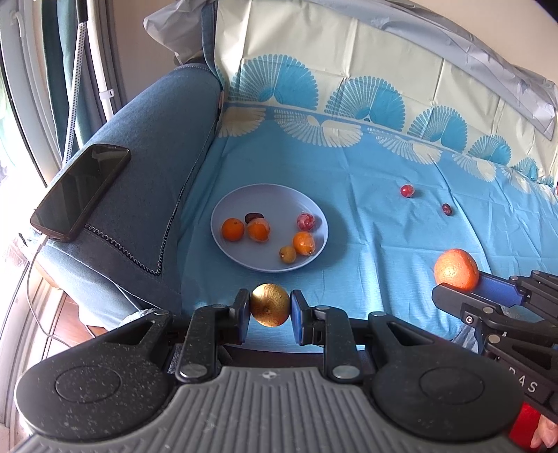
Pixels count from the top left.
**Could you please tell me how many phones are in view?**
One phone

**Now find how far the blue sofa armrest seen at (146, 146) is from the pale plate seen at (276, 198). Use m.**
approximately 0.257 meters

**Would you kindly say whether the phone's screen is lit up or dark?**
The phone's screen is dark.

**Determine whether the patterned cloth seen at (366, 222) or the black phone seen at (82, 190) is closer to the camera.**
the black phone

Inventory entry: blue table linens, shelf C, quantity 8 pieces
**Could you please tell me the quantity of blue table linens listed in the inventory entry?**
8 pieces

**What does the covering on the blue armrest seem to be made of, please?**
It seems to be made of woven fabric.

**Tell me how far into the scene the pale plate seen at (276, 198) sits, measured from the camera. Use m.**
approximately 0.497 meters

**How far does the blue sofa armrest seen at (146, 146) lie from the point of view of this shot, in m?**
approximately 0.355 meters

